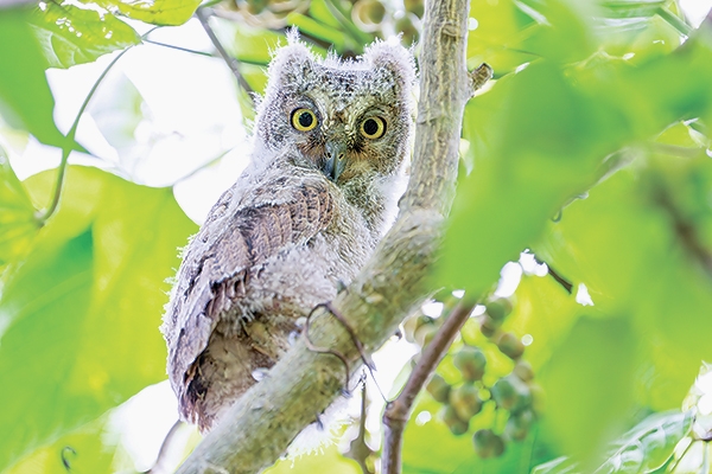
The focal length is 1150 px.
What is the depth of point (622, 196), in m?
0.226
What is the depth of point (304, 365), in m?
0.317
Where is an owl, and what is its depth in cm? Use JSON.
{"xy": [290, 221], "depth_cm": 44.4}
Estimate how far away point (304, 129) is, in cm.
53.4
